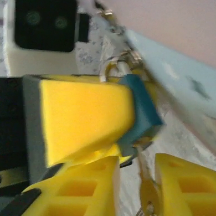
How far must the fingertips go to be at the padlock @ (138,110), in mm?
31 mm away.

